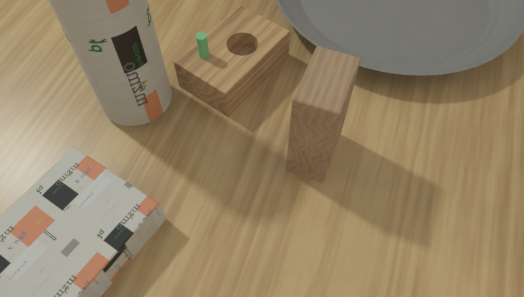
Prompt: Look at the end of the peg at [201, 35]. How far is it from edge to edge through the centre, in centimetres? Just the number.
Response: 0.8

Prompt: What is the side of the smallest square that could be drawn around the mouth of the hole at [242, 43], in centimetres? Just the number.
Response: 2.4

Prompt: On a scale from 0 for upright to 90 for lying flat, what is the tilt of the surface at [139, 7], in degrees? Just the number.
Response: 0

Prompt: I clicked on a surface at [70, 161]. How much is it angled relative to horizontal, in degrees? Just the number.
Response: 0

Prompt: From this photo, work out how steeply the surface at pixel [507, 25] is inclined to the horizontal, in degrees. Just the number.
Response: 33

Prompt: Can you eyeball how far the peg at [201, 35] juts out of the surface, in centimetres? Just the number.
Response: 1.9

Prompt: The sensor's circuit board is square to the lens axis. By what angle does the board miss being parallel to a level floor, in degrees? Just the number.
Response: 32

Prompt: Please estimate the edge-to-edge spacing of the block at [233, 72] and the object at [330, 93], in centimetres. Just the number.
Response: 4.9

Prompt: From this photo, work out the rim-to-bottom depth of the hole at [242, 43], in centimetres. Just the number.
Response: 1.5

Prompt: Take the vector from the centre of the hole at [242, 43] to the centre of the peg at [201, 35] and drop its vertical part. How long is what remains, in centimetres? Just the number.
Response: 3.1

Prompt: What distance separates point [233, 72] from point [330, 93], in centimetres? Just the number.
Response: 10.0

